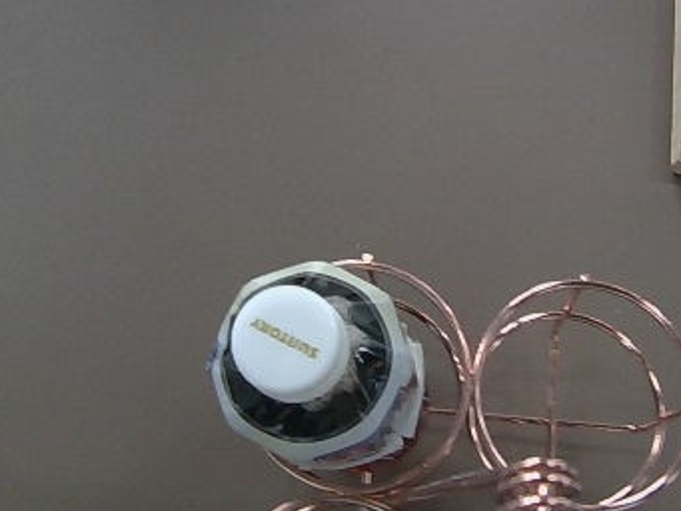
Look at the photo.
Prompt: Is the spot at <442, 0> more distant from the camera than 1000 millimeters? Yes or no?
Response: no

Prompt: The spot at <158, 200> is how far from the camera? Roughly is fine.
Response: about 507 millimeters

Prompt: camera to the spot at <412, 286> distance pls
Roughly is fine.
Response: about 492 millimeters

